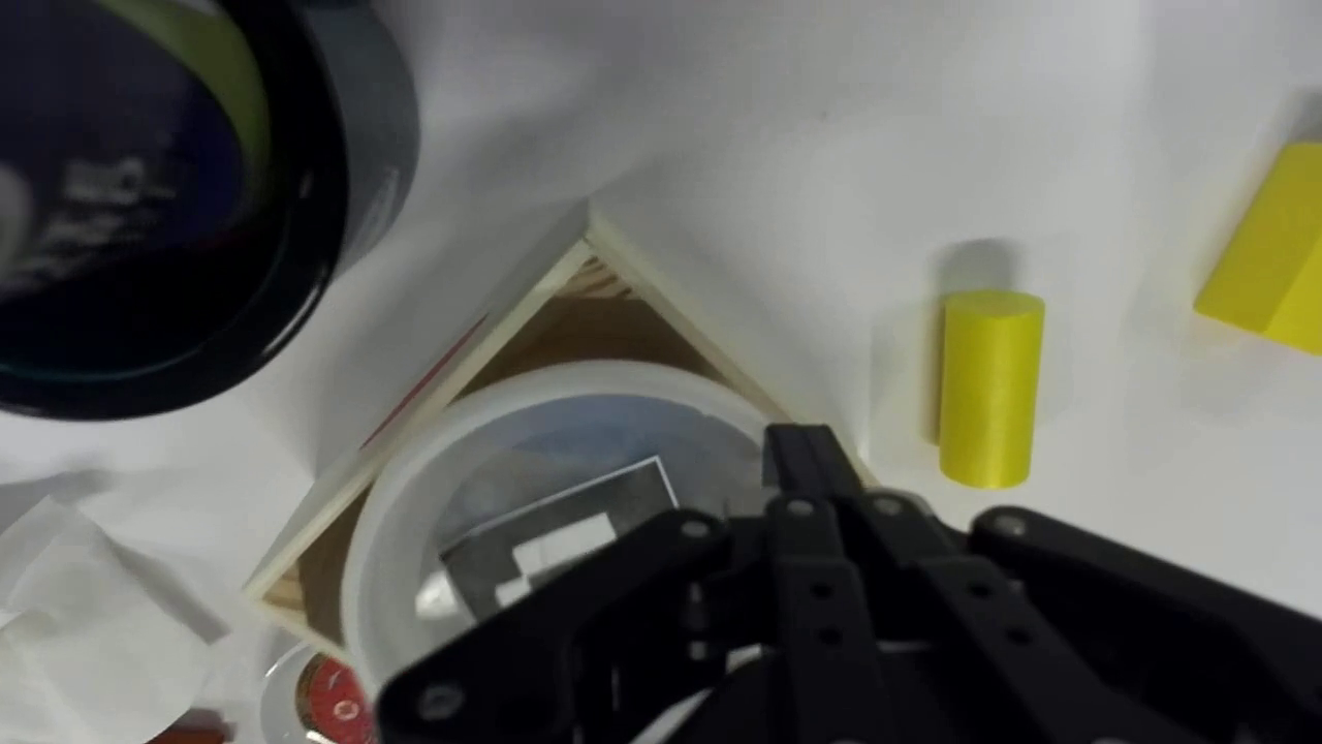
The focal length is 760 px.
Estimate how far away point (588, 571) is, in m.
0.108
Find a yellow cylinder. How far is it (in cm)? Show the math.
Location: (992, 393)
Edges: (987, 489), (993, 290)
Apparent span = √((993 − 987)² + (489 − 290)²) = 199 px
Physical span ≈ 6.6 cm
Distance = focal length × physical span ÷ apparent span = 760 × 6.6 ÷ 199 = 25.2 cm
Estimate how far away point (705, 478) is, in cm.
19.1
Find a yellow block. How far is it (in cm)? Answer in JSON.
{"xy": [1275, 247], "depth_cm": 24.3}
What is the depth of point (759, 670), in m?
0.091
